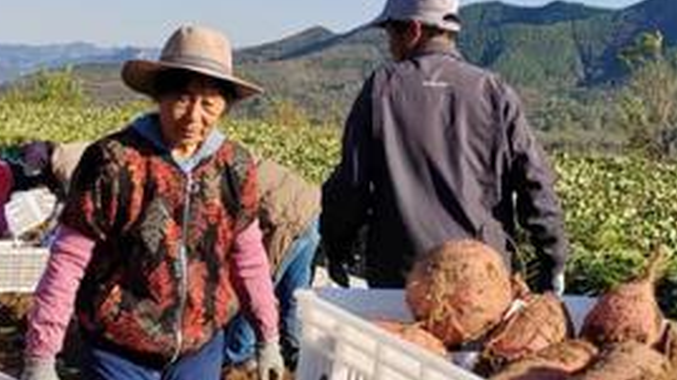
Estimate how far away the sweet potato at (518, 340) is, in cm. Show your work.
Edges: (475, 365), (571, 319)
True span ~ 17.8 cm
Span in pixels = sqrt((571 - 475)**2 + (365 - 319)**2) = 106 px
Focal length ~ 1320 px
Depth = focal length * true span / span in pixels = 1320 * 17.8 / 106 = 221.7 cm
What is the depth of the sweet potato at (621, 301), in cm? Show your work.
Edges: (653, 251), (653, 345)
True span ~ 15.0 cm
Span in pixels = 345 - 251 = 94 px
Depth = focal length * true span / span in pixels = 1320 * 15.0 / 94 = 210.6 cm
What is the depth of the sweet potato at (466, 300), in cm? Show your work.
Edges: (495, 249), (429, 332)
True span ~ 18.6 cm
Span in pixels = sqrt((495 - 429)**2 + (332 - 249)**2) = 106 px
Depth = focal length * true span / span in pixels = 1320 * 18.6 / 106 = 231.6 cm
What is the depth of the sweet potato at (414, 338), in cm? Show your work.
Edges: (378, 321), (448, 353)
True span ~ 12.6 cm
Span in pixels = sqrt((448 - 378)**2 + (353 - 321)**2) = 77 px
Depth = focal length * true span / span in pixels = 1320 * 12.6 / 77 = 216.0 cm
